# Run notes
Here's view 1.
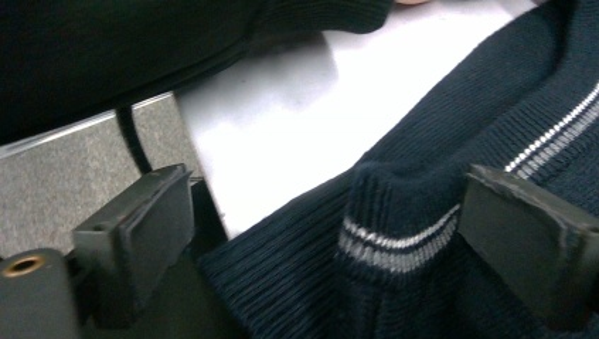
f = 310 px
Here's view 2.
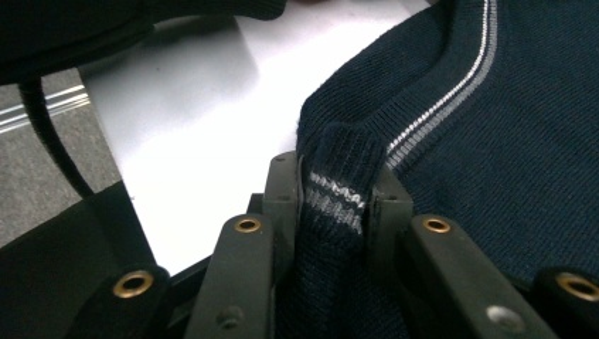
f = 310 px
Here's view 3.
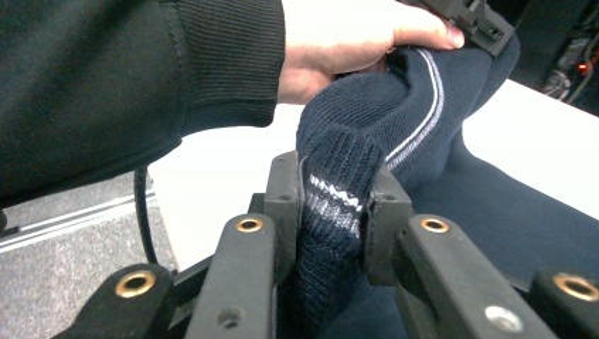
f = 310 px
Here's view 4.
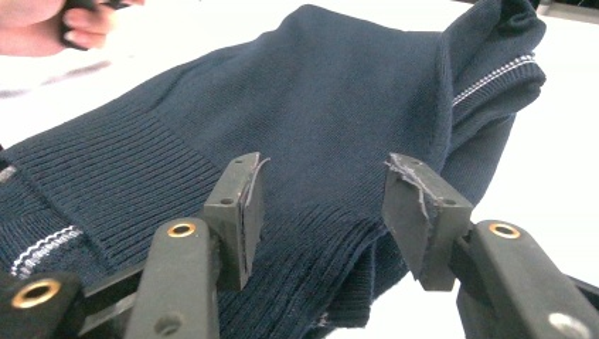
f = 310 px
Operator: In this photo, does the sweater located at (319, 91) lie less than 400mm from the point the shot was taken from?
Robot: yep
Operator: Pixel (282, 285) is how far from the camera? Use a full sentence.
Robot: From the viewpoint of this photo, pixel (282, 285) is 117mm away.
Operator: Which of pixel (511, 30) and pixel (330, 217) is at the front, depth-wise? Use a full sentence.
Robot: Between pixel (511, 30) and pixel (330, 217), the one more in the foreground is pixel (330, 217).
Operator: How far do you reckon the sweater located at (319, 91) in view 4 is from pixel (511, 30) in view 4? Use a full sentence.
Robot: The Euclidean distance from the sweater located at (319, 91) in view 4 to pixel (511, 30) in view 4 measures 146mm.
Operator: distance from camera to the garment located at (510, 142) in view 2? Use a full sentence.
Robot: The image puts the garment located at (510, 142) in view 2 at a depth of 128mm.
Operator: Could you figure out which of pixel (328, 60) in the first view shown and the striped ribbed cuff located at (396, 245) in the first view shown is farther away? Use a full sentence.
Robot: Between pixel (328, 60) in the first view shown and the striped ribbed cuff located at (396, 245) in the first view shown, the greater distance from the camera belongs to pixel (328, 60) in the first view shown.
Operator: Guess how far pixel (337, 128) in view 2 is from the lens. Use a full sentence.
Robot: Pixel (337, 128) in view 2 appears at a camera distance of 93mm.
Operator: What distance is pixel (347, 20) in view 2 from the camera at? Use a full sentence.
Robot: Pixel (347, 20) in view 2 lies at roughly 170mm from the camera.
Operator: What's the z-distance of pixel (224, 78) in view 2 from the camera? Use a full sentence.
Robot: The estimated depth of pixel (224, 78) in view 2 from the camera is 145mm.
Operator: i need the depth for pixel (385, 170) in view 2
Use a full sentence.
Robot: Pixel (385, 170) in view 2 sits 91mm from the camera.
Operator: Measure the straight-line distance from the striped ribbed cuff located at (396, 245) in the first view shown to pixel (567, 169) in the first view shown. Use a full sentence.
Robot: In the real scene, the striped ribbed cuff located at (396, 245) in the first view shown and pixel (567, 169) in the first view shown are separated by 74mm, point to point.
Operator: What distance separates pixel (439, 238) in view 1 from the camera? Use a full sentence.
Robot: Seen from the camera, pixel (439, 238) in view 1 lies at a depth of 86mm.
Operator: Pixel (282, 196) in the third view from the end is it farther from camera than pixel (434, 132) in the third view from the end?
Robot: nope
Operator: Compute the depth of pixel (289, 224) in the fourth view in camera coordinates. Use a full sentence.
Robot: As far as I can tell, pixel (289, 224) in the fourth view is 154mm from the camera.
